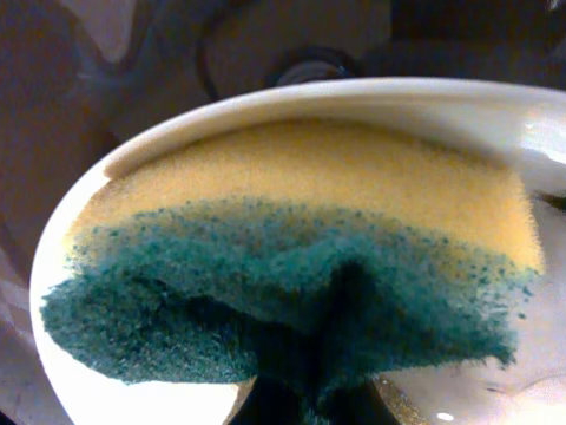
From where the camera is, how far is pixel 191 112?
8.1 cm

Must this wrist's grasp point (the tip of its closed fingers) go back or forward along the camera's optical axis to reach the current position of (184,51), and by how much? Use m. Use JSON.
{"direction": "back", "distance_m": 0.020}

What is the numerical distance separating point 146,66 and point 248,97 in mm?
22

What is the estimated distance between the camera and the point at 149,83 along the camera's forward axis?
8.1 cm

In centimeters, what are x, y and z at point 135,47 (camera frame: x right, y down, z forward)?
(-2.9, -3.2, 7.8)

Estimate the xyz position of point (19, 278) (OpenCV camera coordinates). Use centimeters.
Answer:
(-8.7, 2.2, 13.4)

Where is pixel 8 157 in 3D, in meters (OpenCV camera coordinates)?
(-0.072, -0.014, 0.107)

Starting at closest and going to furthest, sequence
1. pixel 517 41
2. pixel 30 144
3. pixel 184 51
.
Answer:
pixel 517 41 < pixel 184 51 < pixel 30 144

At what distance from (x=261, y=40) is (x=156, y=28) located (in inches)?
0.84

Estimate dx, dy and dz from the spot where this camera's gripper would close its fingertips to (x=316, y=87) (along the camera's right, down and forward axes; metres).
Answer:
(-0.002, -0.056, -0.026)

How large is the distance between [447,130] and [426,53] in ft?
0.044

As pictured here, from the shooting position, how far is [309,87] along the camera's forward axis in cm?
6.9

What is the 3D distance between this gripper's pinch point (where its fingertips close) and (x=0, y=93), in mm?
97

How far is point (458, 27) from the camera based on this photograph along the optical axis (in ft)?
0.185

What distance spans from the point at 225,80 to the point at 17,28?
0.159 ft

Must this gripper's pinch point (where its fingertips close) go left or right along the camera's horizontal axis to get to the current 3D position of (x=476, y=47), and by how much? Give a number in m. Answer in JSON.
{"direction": "right", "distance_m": 0.022}

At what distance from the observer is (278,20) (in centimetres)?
6.6

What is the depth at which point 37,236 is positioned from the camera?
0.391 ft

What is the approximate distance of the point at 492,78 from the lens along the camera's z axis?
0.058 meters

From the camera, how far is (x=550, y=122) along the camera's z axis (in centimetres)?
5.8

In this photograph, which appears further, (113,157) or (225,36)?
(113,157)

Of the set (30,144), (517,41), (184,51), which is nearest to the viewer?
(517,41)

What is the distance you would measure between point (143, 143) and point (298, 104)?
38 millimetres

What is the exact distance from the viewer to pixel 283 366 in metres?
0.074

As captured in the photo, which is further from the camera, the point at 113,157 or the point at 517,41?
the point at 113,157

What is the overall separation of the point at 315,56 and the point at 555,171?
0.046 metres

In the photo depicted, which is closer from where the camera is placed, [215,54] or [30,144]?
[215,54]
